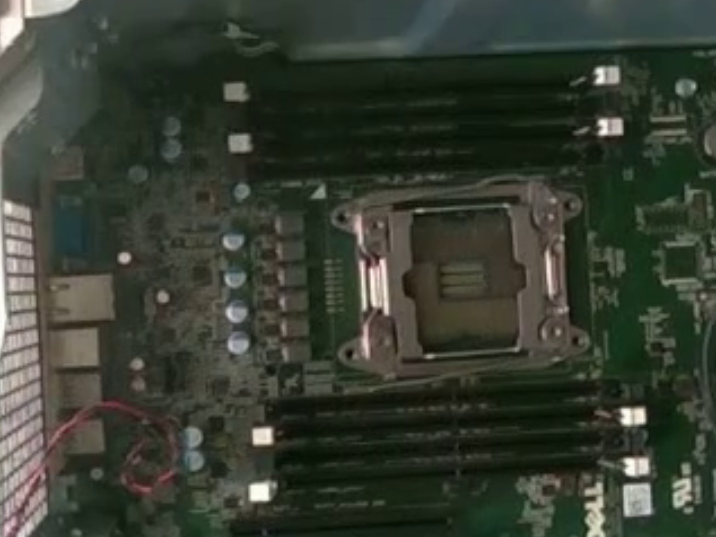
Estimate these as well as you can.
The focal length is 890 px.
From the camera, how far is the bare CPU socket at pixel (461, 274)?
36.5 cm.

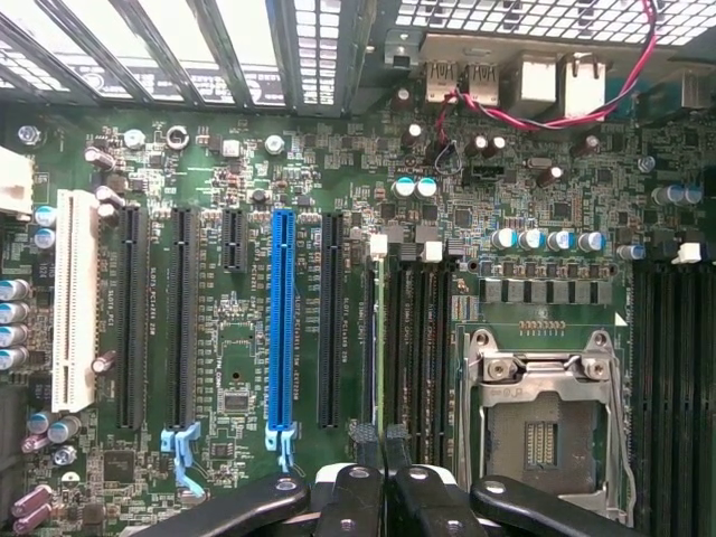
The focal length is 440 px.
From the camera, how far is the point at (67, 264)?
17.0 cm.

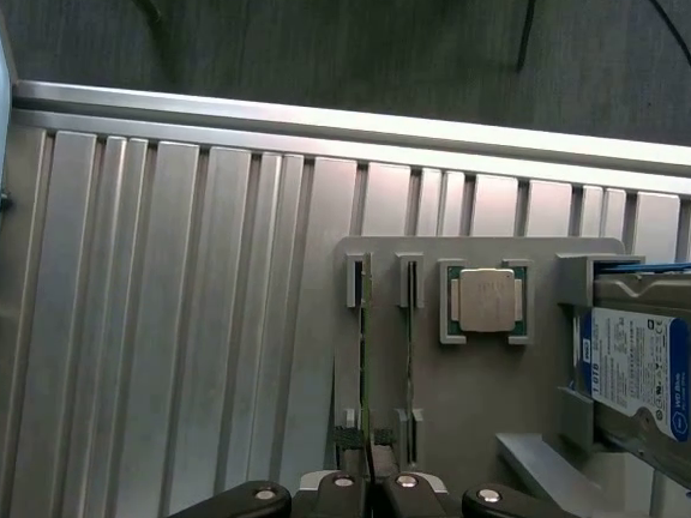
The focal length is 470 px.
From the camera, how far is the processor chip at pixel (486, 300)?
32.6 cm.

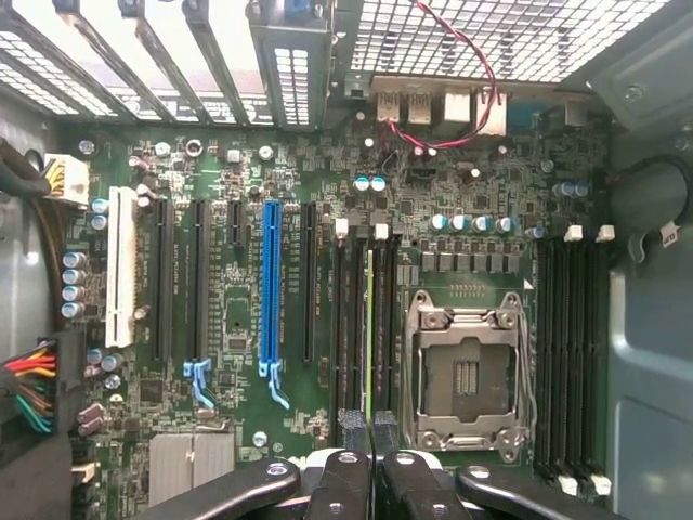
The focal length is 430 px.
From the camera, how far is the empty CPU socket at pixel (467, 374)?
25.3 cm.

